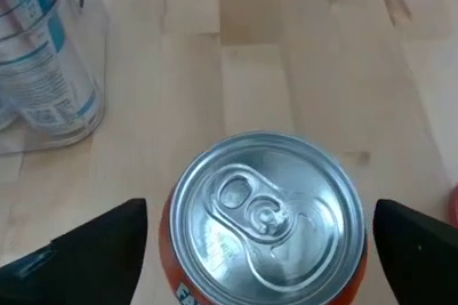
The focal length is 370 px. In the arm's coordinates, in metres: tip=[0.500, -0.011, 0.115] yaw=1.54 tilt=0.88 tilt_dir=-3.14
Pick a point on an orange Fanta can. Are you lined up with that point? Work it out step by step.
Orange Fanta can: pixel (263, 235)
Going straight down, the gripper lands at: (248, 216)
Gap right in the picture ≈ 0.003 m
Gap up in the picture ≈ -0.008 m
Picture right, in the arm's axes = (cos(yaw), sin(yaw)) = (cos(1.54), sin(1.54)) = (0.031, 1.000)
Picture up, in the arm's axes = (-sin(yaw), cos(yaw)) = (-1.000, 0.031)
Move = gap right × picture right + gap up × picture up = 0.003 × (0.031, 1.000) + (-0.008) × (-1.000, 0.031) = (0.008, 0.003) m
Goal = tip + move = (0.500, -0.011) + (0.008, 0.003) = (0.508, -0.008) m
Distance to move = √(0.008² + 0.003²) = 0.009 m
Lined up (within 0.02 m)? 0.009 < 0.02, so yes
